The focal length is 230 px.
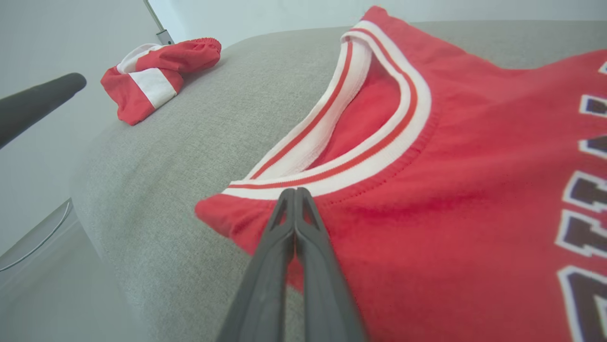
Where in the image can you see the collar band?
[417, 109]

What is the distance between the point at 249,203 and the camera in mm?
120

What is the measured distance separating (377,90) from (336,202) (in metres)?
0.084

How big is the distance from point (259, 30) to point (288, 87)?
60.8 centimetres

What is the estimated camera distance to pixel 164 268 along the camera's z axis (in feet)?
0.522

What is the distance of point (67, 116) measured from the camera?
0.754m

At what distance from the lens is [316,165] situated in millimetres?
136

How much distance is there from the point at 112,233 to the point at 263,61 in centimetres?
27.5

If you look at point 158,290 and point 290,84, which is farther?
point 290,84

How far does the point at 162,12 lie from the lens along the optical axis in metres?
0.873

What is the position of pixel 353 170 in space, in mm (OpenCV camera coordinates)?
(24, -8, 112)

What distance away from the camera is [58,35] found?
67.2 centimetres

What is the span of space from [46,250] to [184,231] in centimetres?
113.5

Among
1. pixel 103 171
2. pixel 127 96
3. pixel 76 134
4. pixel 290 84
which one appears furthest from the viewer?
pixel 76 134

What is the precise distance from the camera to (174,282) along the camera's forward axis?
0.149m

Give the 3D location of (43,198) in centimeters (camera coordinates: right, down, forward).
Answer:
(-91.4, 4.0, 77.1)

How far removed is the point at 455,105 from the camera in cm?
11.9

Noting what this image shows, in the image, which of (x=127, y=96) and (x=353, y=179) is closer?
(x=353, y=179)
